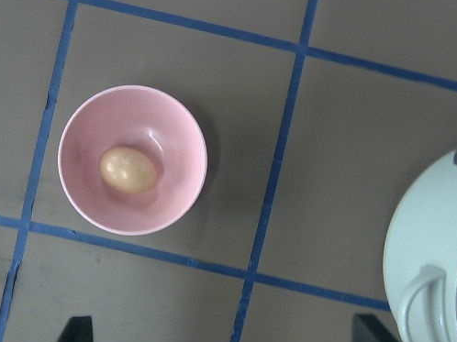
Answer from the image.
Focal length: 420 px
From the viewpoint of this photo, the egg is 16.1 in away.
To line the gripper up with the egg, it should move 2.7 in left and 1.3 in up.
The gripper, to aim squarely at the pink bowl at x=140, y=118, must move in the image up.
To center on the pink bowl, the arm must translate left.
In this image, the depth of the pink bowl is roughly 16.6 in.
